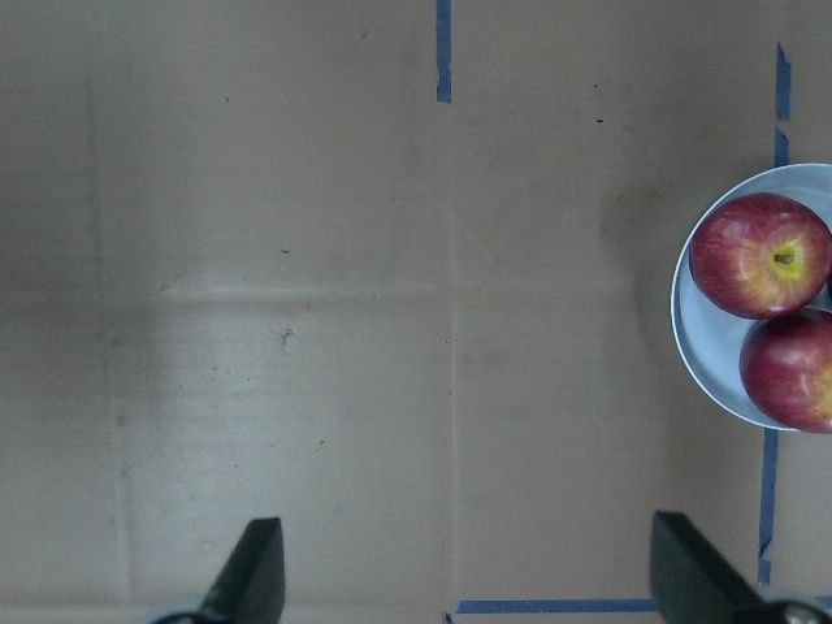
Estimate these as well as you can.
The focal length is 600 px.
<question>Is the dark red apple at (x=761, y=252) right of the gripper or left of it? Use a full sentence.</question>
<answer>Measured against the claw, the dark red apple at (x=761, y=252) lies right.</answer>
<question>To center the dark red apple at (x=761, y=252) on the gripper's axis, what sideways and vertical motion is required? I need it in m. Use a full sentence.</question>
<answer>The sideways and vertical offset from the gripper's axis to the dark red apple at (x=761, y=252) is 0.190 m to the right and 0.073 m up.</answer>
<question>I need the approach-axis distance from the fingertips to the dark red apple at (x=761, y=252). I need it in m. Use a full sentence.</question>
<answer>Only counting the approach direction, the dark red apple at (x=761, y=252) is forward of the fingertip plane by 0.209 m.</answer>
